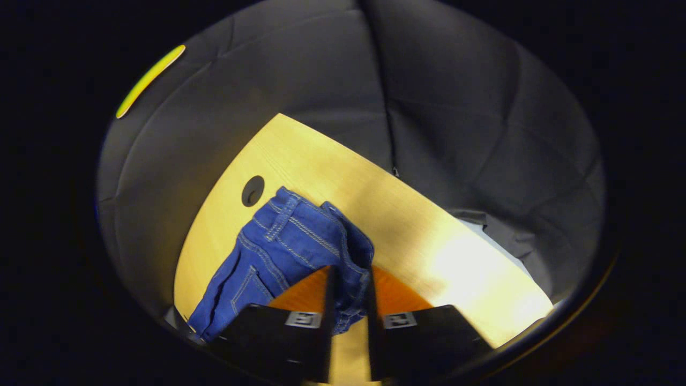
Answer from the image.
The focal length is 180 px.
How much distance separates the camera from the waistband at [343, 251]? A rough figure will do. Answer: approximately 13 centimetres
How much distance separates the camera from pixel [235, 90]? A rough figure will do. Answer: approximately 19 centimetres
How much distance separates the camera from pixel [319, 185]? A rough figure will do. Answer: approximately 18 centimetres
